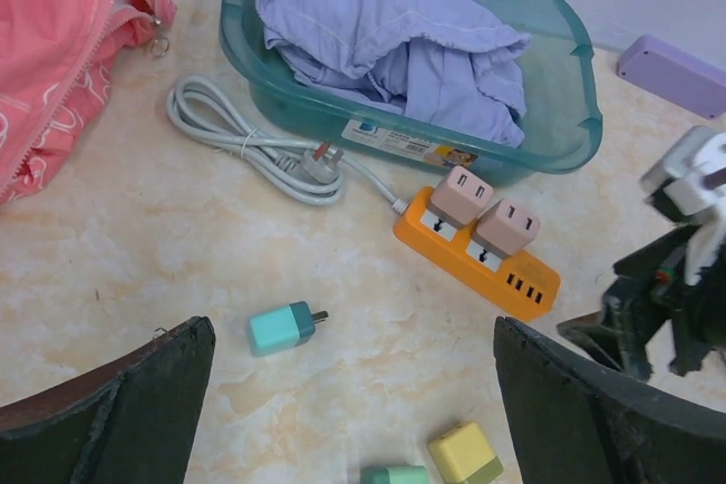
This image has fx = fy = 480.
(1) Which direction, right or left in the image, do you nudge the plug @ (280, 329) to move it farther from the orange plastic power strip?
Solution: Left
(2) To correct an aim that landed on the plug when the orange plastic power strip was the target, which way in the image should it move, right or left?
Solution: Right
